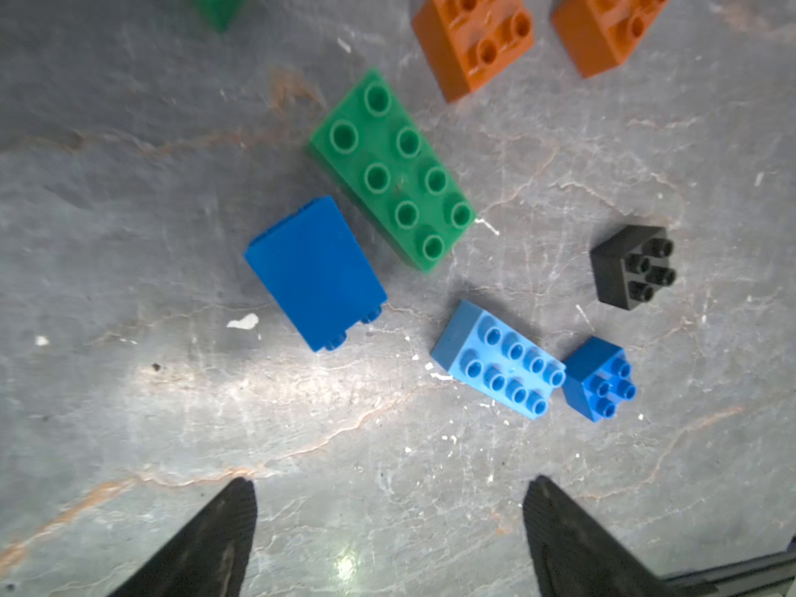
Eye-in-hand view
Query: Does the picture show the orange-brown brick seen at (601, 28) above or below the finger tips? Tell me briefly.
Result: In the picture, the orange-brown brick seen at (601, 28) is above the finger tips.
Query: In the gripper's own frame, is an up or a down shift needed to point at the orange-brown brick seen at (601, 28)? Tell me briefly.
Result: Shift up.
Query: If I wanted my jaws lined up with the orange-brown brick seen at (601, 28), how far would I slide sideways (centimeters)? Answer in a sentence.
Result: The left/right gap between the gripper fingers and the orange-brown brick seen at (601, 28) measures 8.6cm to the right.
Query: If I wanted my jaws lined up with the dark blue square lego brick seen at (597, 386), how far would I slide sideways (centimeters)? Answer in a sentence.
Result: The left/right gap between the gripper fingers and the dark blue square lego brick seen at (597, 386) measures 11.4cm to the right.
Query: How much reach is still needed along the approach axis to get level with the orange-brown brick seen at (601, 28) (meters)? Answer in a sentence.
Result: The axial distance from the jaws to the orange-brown brick seen at (601, 28) is 0.103m.
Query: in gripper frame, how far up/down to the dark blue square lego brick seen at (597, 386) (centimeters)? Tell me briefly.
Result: It's 3.2cm down in the gripper's frame.
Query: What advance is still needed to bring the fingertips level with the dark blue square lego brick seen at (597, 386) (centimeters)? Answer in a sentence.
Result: The approach depth from the fingertips to the dark blue square lego brick seen at (597, 386) is about 7.9cm.
